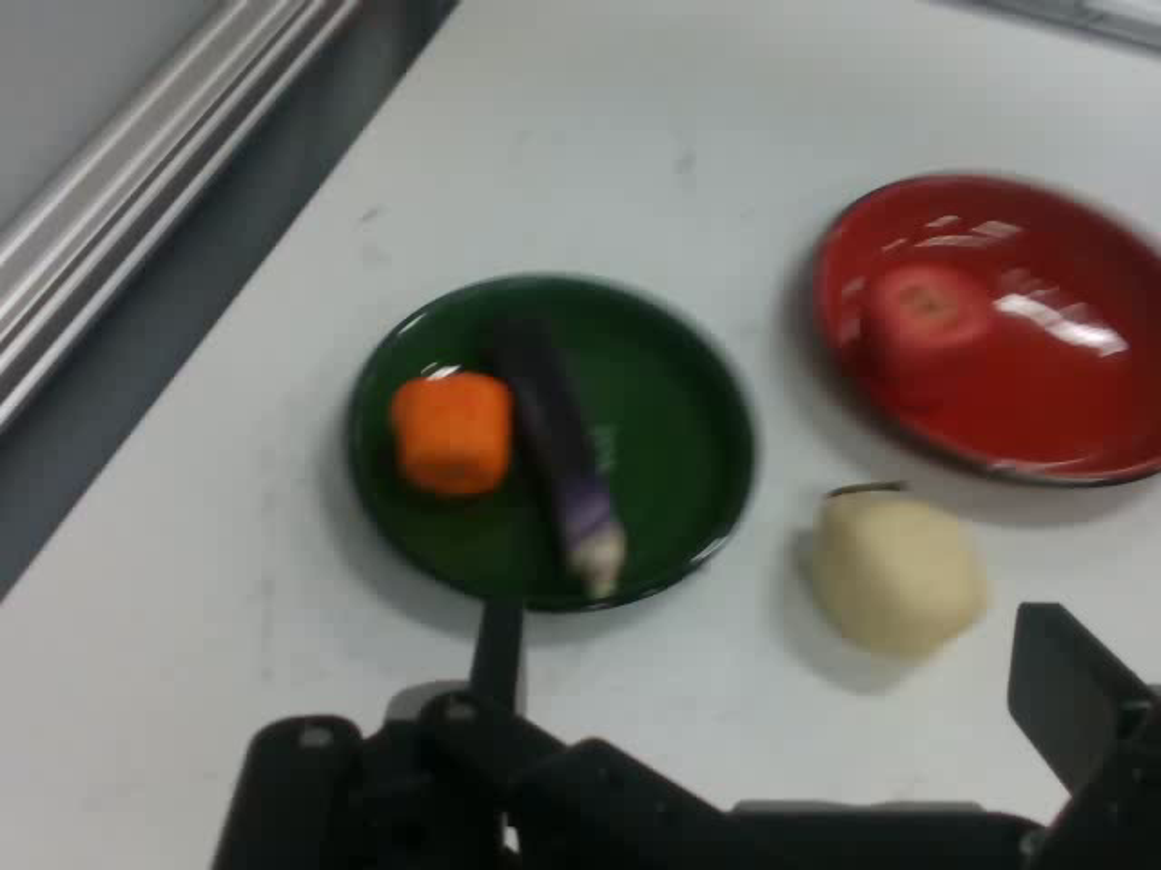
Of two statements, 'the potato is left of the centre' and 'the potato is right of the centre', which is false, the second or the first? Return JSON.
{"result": "the first"}

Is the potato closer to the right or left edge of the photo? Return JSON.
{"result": "right"}

